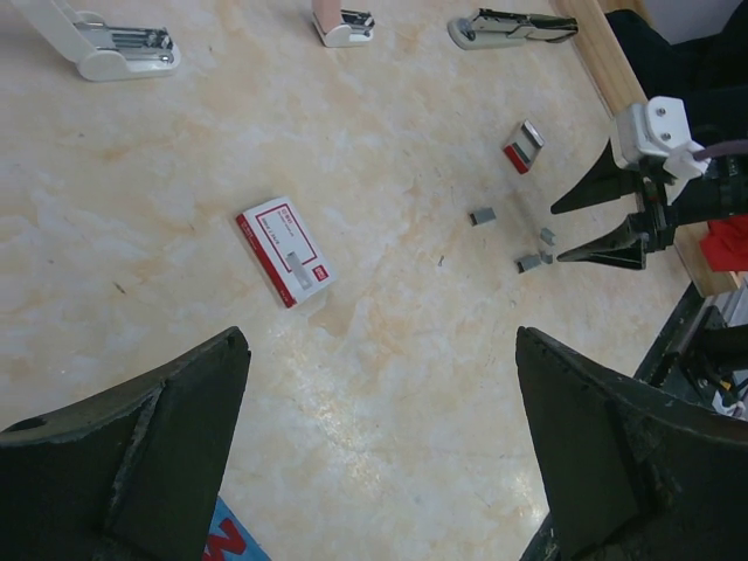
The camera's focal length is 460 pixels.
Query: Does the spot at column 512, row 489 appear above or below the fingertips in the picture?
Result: below
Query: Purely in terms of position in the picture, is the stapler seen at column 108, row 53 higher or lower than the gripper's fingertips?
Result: higher
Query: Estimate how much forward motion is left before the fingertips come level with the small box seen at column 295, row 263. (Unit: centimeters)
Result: 12.1 cm
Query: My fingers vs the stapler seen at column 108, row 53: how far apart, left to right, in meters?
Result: left by 0.157 m
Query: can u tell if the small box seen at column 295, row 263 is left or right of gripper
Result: left
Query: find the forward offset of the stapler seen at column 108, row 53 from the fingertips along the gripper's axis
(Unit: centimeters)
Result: 18.1 cm
